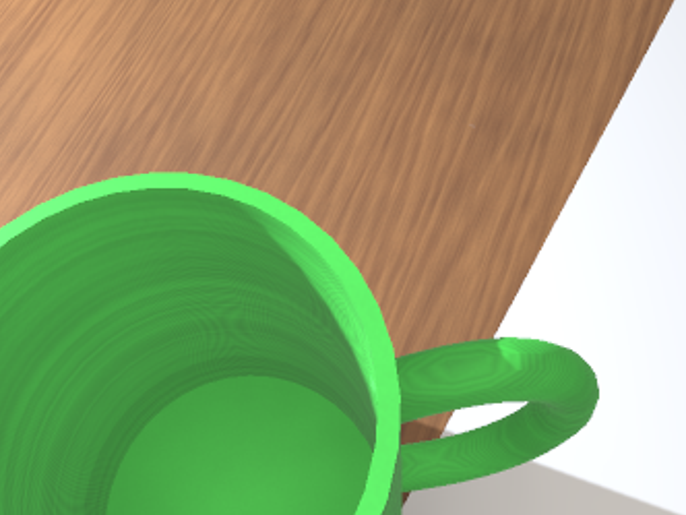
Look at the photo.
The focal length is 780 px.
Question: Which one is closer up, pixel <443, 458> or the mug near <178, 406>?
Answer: pixel <443, 458>

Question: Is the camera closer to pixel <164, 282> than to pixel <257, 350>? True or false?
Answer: true

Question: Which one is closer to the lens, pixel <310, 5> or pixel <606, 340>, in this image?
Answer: pixel <606, 340>

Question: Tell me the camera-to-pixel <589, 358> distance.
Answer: 8.3 in

